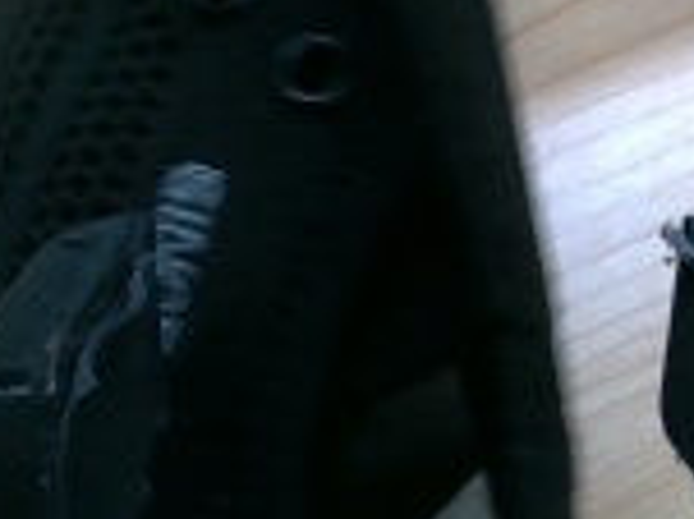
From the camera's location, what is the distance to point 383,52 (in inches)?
5.79

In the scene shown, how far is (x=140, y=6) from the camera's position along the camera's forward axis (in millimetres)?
147

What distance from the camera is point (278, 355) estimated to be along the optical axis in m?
0.129

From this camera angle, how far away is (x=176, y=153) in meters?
0.142
